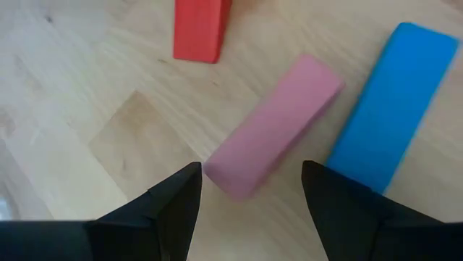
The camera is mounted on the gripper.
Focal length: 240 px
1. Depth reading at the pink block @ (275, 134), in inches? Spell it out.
Four inches.
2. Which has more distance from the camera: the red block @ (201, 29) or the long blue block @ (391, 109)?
The red block.
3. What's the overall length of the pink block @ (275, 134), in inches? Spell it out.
Three inches.
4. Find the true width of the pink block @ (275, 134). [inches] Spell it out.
One inch.
